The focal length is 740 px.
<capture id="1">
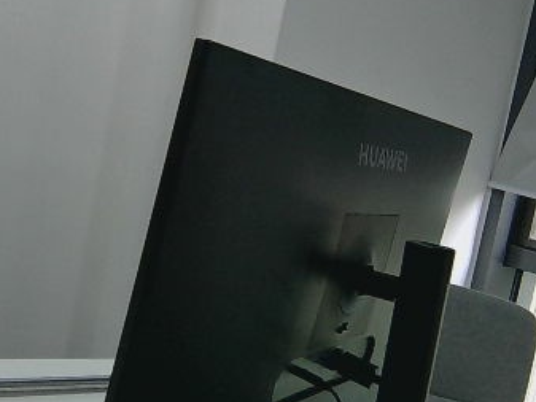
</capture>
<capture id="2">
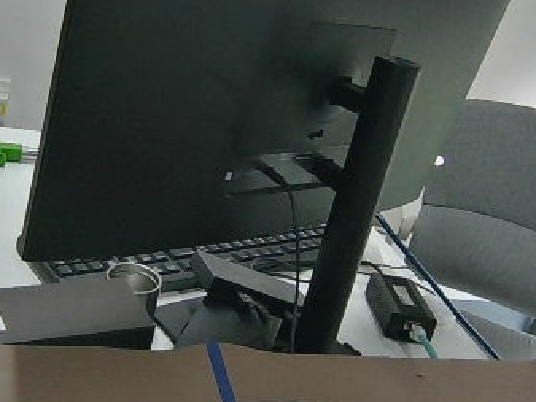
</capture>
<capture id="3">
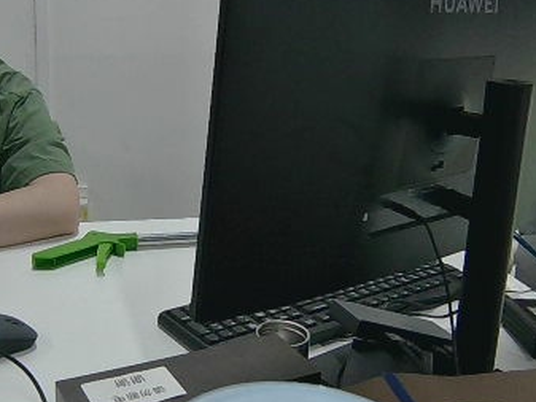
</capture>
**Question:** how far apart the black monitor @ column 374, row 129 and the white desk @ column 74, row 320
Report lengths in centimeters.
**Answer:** 44.9 cm

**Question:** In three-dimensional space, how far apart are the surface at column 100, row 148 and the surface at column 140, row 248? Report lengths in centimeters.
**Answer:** 137.0 cm

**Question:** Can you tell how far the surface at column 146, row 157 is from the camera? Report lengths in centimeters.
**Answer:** 246.3 cm

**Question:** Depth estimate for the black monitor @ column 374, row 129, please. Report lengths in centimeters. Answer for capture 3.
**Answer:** 65.3 cm

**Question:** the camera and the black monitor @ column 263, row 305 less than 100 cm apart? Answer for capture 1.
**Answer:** Yes

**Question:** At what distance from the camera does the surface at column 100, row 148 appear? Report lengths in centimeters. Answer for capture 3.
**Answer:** 240.2 cm

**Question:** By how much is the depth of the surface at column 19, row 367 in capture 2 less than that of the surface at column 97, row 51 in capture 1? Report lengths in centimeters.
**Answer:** 180.9 cm

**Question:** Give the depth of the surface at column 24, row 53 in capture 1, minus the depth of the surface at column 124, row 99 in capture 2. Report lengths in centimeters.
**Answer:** 164.3 cm

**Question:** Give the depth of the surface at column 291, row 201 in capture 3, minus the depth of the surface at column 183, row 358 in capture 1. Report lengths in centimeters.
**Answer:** 13.5 cm

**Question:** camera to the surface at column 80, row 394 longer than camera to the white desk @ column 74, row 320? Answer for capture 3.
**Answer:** No

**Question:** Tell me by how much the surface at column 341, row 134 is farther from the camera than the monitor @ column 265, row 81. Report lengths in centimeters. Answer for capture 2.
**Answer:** 10.5 cm

